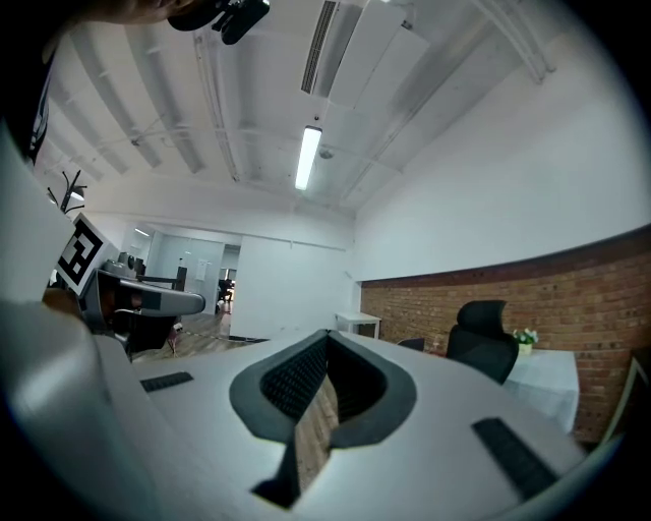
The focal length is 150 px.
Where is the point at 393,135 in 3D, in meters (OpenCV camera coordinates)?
(0.811, -1.524, 1.550)

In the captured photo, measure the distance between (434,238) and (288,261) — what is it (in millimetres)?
2479

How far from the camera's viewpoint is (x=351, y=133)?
173.8 centimetres

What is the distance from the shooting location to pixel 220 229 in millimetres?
2713

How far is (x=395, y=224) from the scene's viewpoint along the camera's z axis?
2116 mm

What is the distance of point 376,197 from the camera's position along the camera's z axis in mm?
2683

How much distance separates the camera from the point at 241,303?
101.50 inches

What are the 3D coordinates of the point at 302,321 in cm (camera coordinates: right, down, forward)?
(-50.3, 124.4, 281.7)

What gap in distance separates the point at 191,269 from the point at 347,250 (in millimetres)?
4698

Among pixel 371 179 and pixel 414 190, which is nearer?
pixel 414 190

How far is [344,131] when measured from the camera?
5.654ft

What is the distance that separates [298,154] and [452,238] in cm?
250.7

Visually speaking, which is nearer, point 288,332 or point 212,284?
point 288,332

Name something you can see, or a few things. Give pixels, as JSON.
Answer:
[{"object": "chair", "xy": [486, 342]}]

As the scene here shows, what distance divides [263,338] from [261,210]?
8.408 ft

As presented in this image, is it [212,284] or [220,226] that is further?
[212,284]

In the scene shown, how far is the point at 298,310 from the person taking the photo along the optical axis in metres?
2.833

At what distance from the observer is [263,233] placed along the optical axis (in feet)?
9.607
